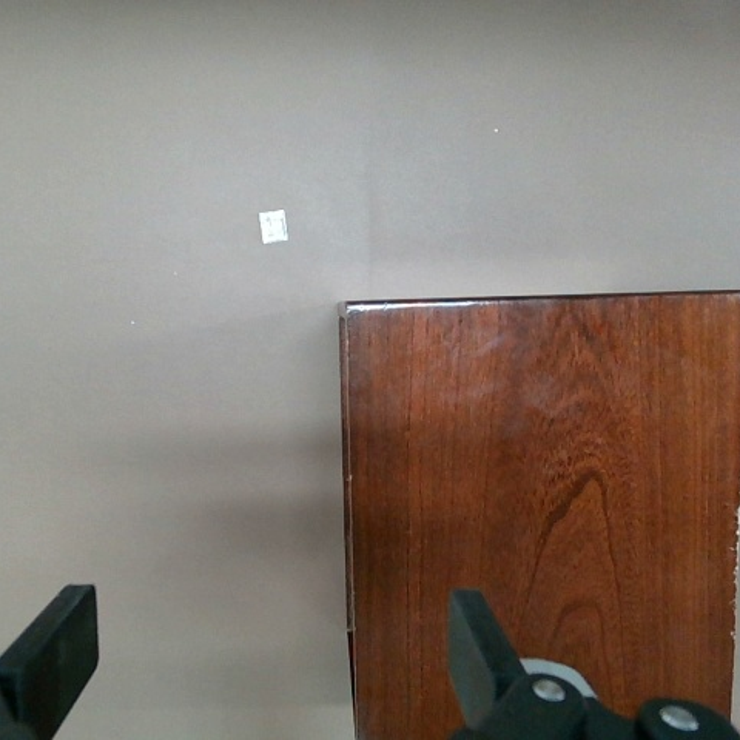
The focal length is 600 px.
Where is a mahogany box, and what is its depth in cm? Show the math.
Pixel: (546, 511)
Edges: (344, 515), (739, 515)
Size in the image = 739 - 344 = 395 px
True size ≈ 25.9 cm
Distance = focal length × true size / size in the image = 600 × 25.9 / 395 = 39.3 cm
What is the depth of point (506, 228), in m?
0.570
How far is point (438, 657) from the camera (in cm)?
40.0
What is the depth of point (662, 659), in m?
0.400
